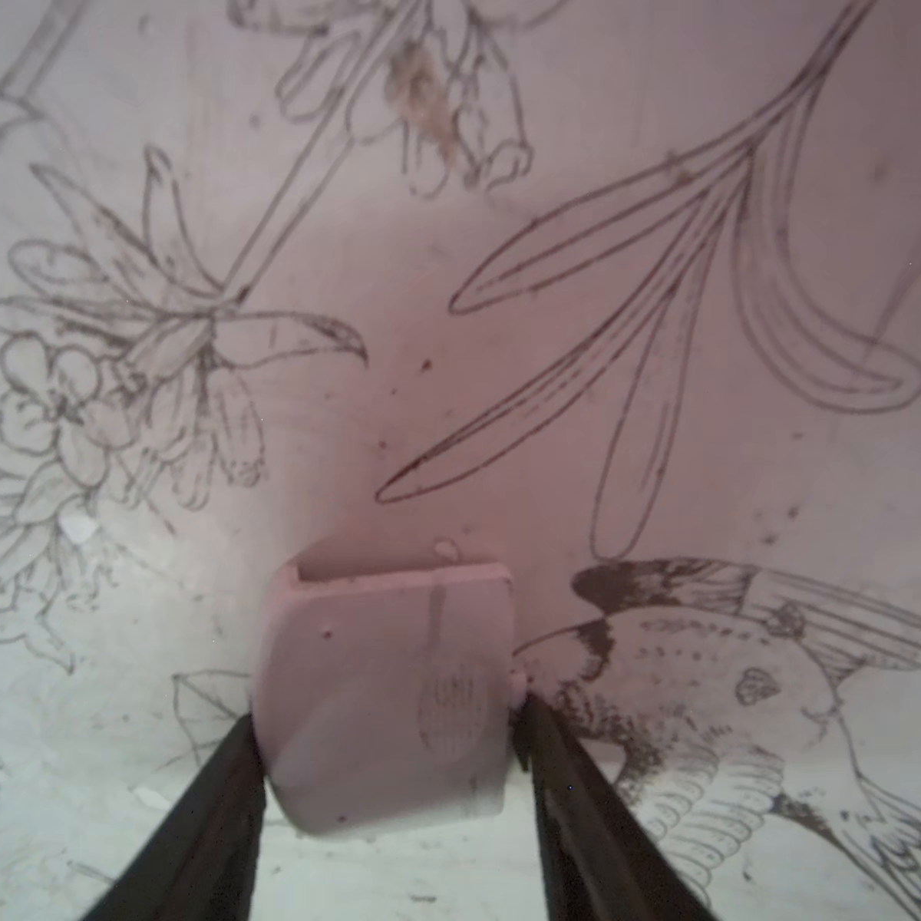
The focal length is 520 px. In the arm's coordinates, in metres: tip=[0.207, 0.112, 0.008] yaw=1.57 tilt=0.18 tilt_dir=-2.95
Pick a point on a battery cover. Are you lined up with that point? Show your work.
Battery cover: at (372, 661)
Going straight down, the gripper lands at: (389, 744)
Offset right in the picture ≈ -0.002 m
Offset up in the picture ≈ 0.022 m
Picture right, in the arm's axes = (cos(yaw), sin(yaw)) = (cos(1.57), sin(1.57)) = (0.001, 1.000)
Picture up, in the arm's axes = (-sin(yaw), cos(yaw)) = (-1.000, 0.001)
Move = offset right × picture right + offset up × picture up = -0.002 × (0.001, 1.000) + 0.022 × (-1.000, 0.001) = (-0.022, -0.002) m
New position = tip + move = (0.207, 0.112) + (-0.022, -0.002) = (0.185, 0.110) m
Distance to move = √((-0.022)² + (-0.002)²) = 0.022 m
Lined up (within 0.02 m)? 0.022 ≥ 0.02, so no
